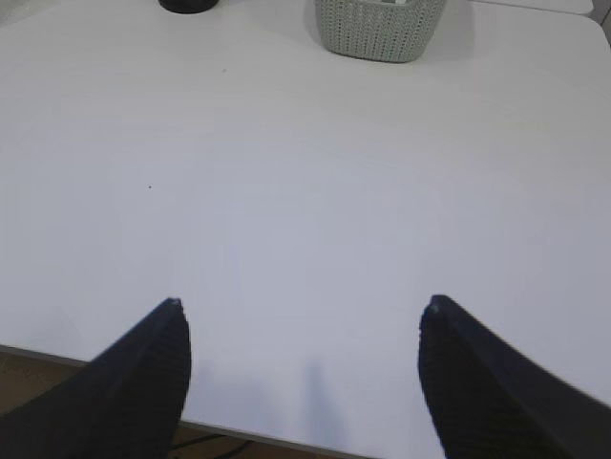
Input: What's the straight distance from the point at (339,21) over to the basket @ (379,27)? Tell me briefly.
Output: About 4.4 centimetres, straight-line.
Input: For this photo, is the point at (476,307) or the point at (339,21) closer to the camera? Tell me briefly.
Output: The point at (476,307) is closest.
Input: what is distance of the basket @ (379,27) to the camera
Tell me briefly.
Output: Its depth is about 50.6 centimetres.
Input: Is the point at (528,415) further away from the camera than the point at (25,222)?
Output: no
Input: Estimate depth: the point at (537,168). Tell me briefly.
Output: 45.2 centimetres or so.
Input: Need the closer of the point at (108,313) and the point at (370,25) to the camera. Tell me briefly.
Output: The point at (108,313) is nearer the lens.
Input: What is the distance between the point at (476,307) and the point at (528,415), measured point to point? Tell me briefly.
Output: Roughly 31.0 centimetres in a straight line.
